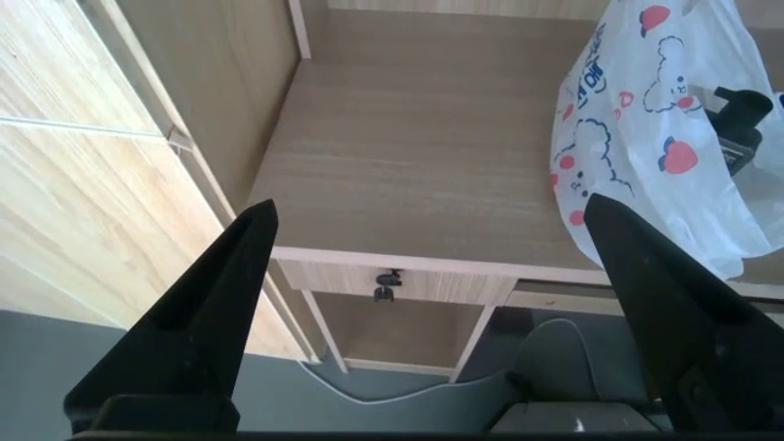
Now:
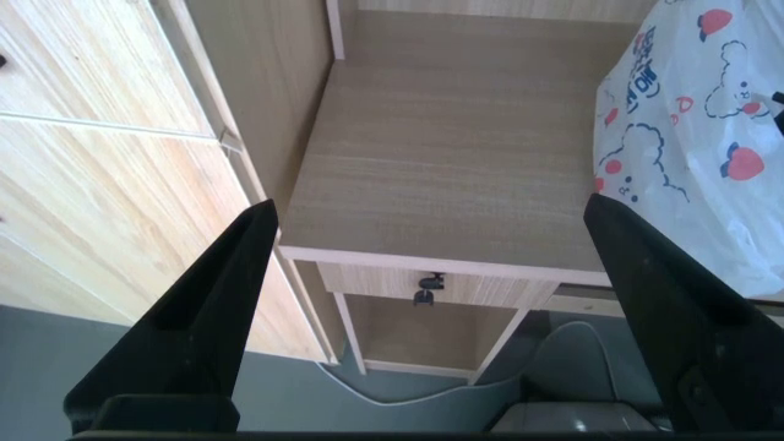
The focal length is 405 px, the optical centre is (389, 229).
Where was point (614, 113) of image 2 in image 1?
[570, 109]
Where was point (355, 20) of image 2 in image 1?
[324, 19]
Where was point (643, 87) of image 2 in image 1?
[592, 83]
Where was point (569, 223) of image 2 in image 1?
[524, 218]
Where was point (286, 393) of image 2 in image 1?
[266, 393]
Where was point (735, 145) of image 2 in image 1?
[671, 139]
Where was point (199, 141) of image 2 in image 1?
[147, 139]
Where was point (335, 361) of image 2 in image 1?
[316, 360]
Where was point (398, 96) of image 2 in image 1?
[362, 94]
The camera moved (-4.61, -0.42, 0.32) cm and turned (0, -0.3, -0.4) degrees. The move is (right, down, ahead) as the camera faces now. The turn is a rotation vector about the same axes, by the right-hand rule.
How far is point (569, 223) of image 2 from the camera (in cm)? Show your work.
Match in image 1: (524, 218)
Lens distortion: small
Corrected for the turn = (524, 218) rotated by (0, 0.3, 0.4) degrees = (526, 219)
Parallax in x = 526 − 569 = -43 px
Pixels from centre = 526 − 389 = 137 px
Depth = (focal length × move right − pixels from centre × move ahead) / parallax = (405 × (-4.61) − 137 × 0.32) / (-43) = (-1867.05 − 43.84) / (-43) = -1910.89 / (-43) = 44.4 cm
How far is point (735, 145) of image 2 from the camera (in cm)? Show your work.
Match in image 1: (671, 139)
Lens distortion: small
Corrected for the turn = (671, 139) rotated by (0, 0.3, 0.4) degrees = (675, 141)
Parallax in x = 675 − 735 = -60 px
Pixels from centre = 675 − 389 = 286 px
Depth = (focal length × move right − pixels from centre × move ahead) / parallax = (405 × (-4.61) − 286 × 0.32) / (-60) = (-1867.05 − 91.52) / (-60) = -1958.57 / (-60) = 32.6 cm
